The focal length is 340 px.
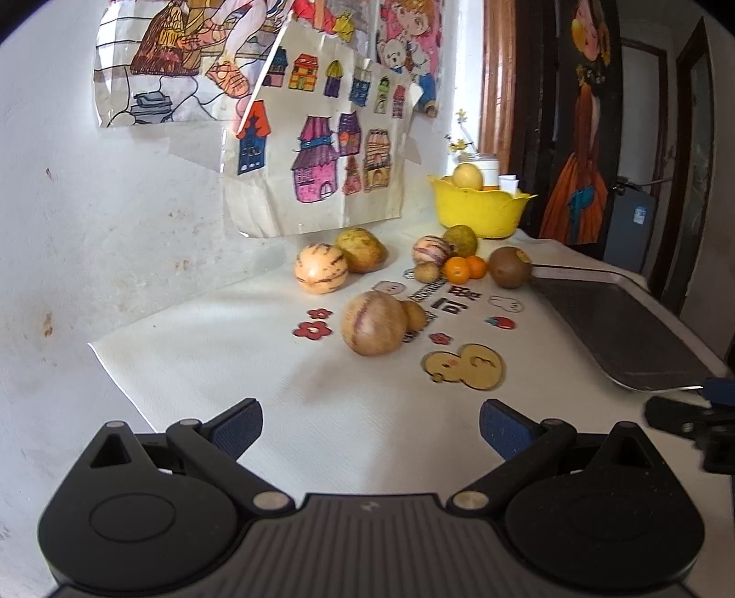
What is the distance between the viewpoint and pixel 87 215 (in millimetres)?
192

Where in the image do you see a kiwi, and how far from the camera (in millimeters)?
(510,267), 374 millimeters

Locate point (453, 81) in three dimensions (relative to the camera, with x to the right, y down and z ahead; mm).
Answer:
(187, -538, 615)

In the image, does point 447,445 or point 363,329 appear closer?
point 447,445

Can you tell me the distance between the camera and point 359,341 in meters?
0.238

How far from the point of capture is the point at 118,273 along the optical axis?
0.234m

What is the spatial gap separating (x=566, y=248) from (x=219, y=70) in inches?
27.21

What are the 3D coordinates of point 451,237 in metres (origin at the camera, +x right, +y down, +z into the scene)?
(0.109, -0.112, 0.444)

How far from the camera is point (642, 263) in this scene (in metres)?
1.622

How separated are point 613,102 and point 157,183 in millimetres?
1632

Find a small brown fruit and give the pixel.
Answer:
(415,315)

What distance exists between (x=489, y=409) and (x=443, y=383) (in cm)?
10.2

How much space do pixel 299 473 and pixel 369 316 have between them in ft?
0.388

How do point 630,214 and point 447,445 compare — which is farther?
point 630,214

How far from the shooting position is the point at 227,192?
302 mm

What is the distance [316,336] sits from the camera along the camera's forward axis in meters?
0.269

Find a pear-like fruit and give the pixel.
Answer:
(360, 249)

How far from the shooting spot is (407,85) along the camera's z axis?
478 millimetres

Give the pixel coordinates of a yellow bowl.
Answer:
(477, 209)

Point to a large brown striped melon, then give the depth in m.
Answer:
(373, 324), 0.235 m

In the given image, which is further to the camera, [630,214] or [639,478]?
[630,214]

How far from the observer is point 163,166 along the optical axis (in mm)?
238
